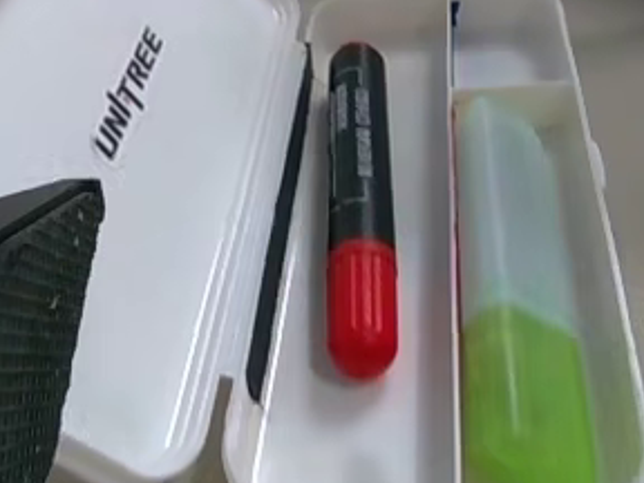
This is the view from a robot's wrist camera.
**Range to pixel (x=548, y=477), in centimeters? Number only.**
17.1

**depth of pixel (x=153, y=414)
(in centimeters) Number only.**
18.2

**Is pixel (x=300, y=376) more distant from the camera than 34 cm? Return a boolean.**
False

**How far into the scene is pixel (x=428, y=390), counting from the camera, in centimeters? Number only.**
20.3

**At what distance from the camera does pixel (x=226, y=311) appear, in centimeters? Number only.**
20.6

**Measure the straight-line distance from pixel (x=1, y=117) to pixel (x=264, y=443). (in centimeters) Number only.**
9.1

